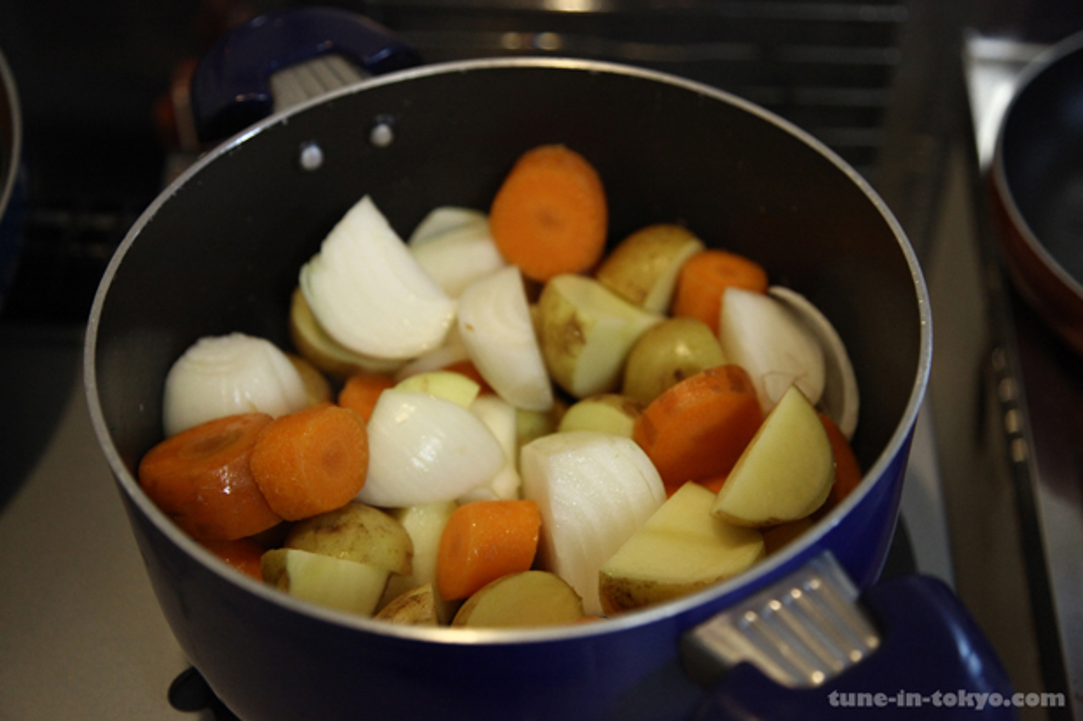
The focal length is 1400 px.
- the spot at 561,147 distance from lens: 0.516m
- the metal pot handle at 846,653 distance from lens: 0.337m
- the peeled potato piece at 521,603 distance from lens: 0.399m
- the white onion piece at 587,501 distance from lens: 0.431m
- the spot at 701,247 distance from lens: 0.515m
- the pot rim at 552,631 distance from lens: 0.330m
